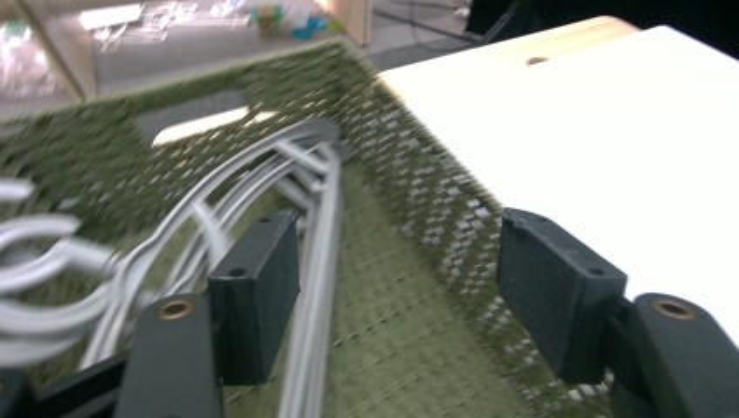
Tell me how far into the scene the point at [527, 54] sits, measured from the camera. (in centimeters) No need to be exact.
58 centimeters

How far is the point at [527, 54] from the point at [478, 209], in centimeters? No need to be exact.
47 centimeters

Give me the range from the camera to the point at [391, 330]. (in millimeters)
283 millimeters

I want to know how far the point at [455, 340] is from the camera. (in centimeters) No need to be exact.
28 centimeters

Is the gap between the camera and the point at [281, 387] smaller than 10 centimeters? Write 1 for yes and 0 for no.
0

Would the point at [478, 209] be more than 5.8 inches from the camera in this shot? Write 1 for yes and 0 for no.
1

